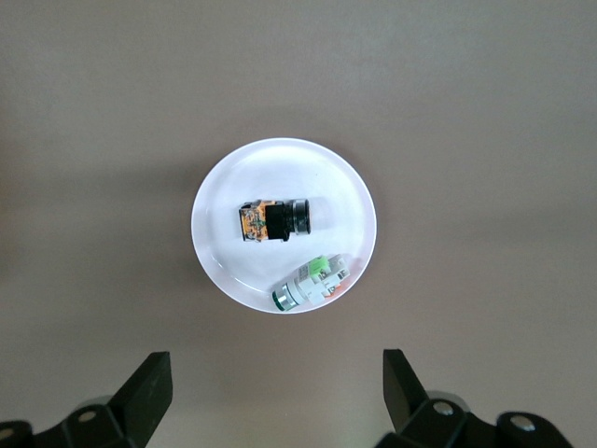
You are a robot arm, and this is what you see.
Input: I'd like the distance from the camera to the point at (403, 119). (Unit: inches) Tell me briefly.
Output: Looks like 13.6 in.
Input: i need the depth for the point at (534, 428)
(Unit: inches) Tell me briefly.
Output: Roughly 3.6 in from the viewpoint.
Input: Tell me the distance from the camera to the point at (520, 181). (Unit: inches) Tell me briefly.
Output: Roughly 14.3 in from the viewpoint.
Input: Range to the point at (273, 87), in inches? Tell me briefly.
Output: I'd estimate 13.2 in.
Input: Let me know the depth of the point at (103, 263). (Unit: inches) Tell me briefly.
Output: 15.4 in.
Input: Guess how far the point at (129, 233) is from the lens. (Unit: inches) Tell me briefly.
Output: 14.9 in.
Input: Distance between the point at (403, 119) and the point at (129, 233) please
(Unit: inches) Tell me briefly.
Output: Around 11.9 in.
